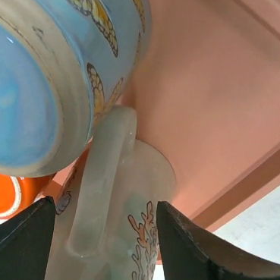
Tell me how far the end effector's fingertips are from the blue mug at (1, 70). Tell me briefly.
roughly 79 mm
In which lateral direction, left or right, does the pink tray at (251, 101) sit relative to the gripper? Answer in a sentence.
That's right.
